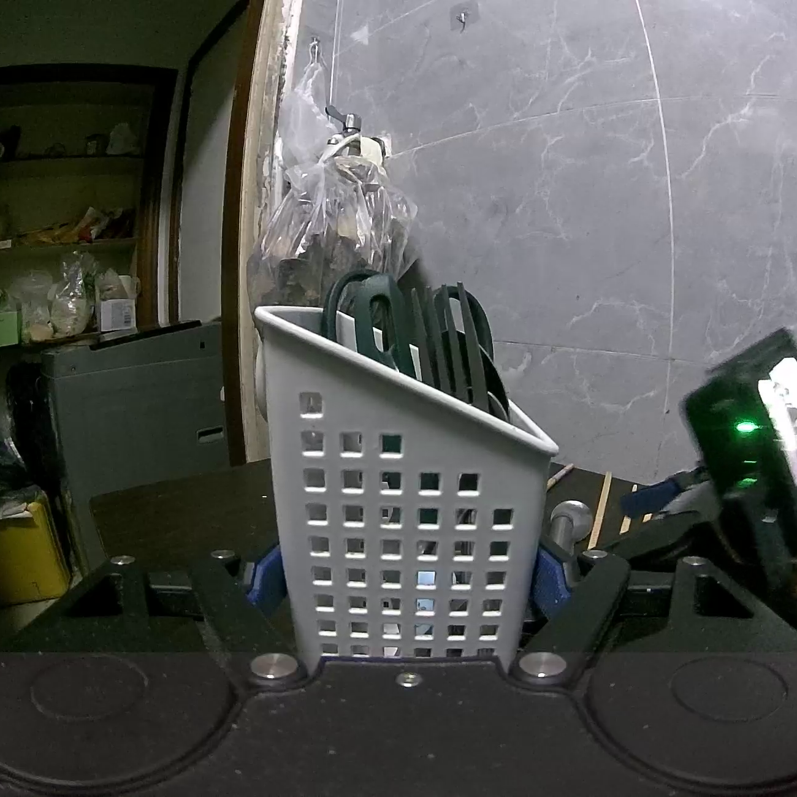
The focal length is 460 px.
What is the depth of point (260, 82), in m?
0.662
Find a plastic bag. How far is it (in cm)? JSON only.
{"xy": [341, 219], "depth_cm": 51.0}
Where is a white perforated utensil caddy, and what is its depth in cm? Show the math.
Pixel: (409, 499)
Endpoints: (273, 488), (545, 484)
Size in the image = √((545 − 273)² + (488 − 484)²) = 272 px
Real size ≈ 6.7 cm
Depth = focal length × real size ÷ size in the image = 460 × 6.7 ÷ 272 = 11.3 cm
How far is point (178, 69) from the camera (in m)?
1.344
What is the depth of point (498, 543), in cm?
11.3
